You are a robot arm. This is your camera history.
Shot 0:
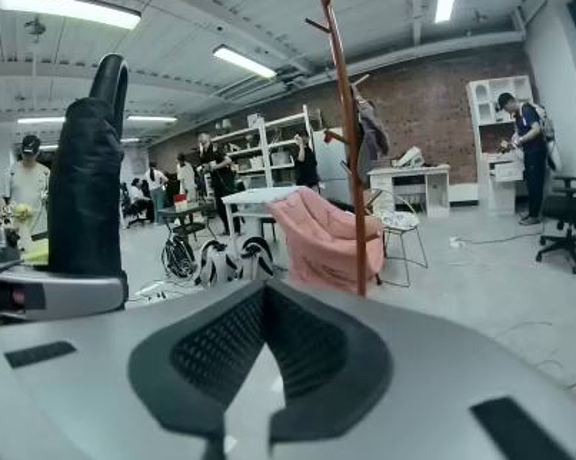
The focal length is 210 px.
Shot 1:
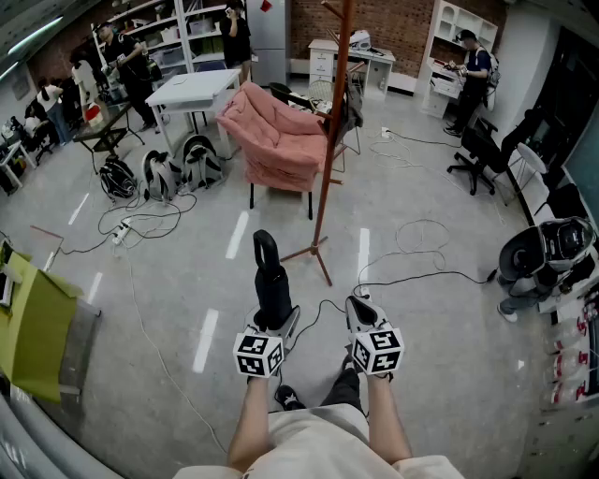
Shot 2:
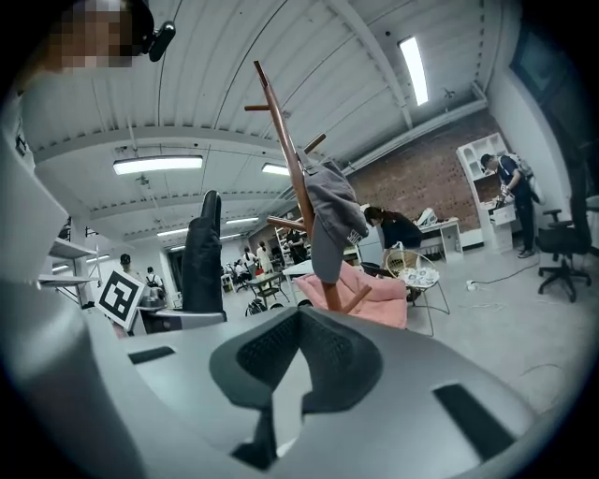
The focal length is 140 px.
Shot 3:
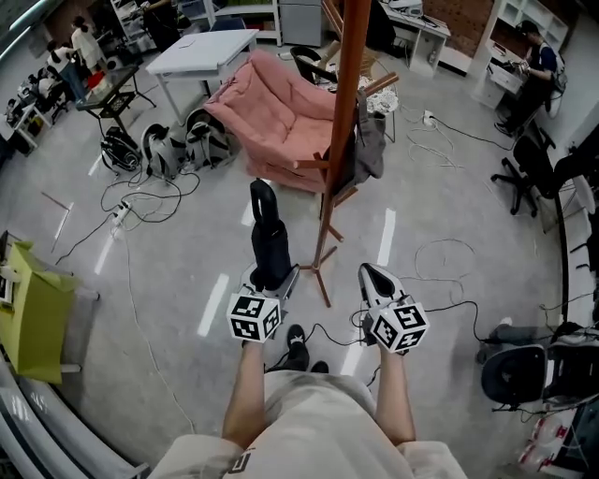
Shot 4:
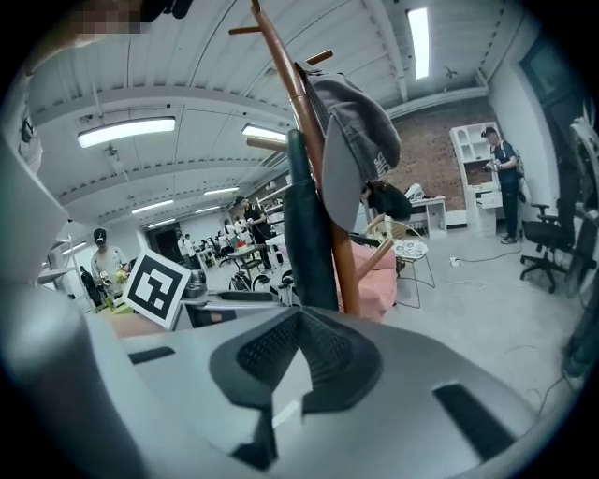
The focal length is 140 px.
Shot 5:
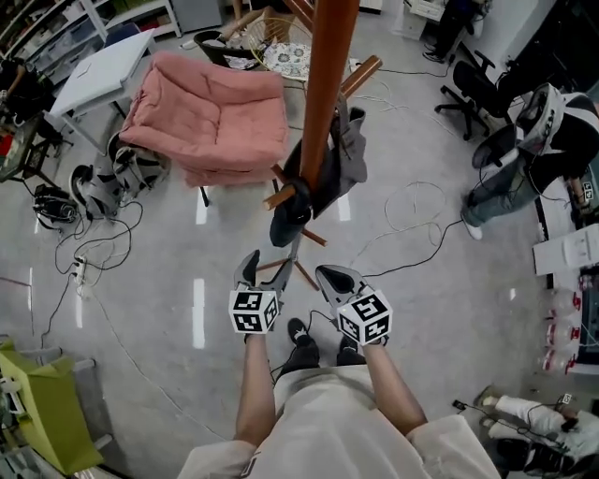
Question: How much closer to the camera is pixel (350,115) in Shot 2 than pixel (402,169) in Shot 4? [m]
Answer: 0.59

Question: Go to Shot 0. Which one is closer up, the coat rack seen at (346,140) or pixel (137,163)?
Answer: coat rack seen at (346,140)

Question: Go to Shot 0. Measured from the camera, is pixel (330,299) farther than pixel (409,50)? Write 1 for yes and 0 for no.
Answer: 0

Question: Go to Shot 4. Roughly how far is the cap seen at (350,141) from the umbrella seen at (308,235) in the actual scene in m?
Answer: 0.12

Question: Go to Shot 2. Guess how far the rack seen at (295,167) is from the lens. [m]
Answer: 0.30

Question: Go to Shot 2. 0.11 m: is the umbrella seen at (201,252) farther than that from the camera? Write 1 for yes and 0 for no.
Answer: 1

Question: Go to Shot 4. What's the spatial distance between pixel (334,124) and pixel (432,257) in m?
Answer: 2.34

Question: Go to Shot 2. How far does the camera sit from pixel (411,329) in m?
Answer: 1.01

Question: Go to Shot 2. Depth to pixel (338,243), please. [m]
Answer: 0.26

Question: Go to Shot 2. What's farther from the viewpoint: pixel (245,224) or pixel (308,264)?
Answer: pixel (245,224)

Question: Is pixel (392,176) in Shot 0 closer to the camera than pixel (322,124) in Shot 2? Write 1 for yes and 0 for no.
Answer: 0

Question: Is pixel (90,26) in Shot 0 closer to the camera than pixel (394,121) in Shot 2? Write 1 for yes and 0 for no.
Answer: 1

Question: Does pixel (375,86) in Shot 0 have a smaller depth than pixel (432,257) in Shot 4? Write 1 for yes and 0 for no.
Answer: 0

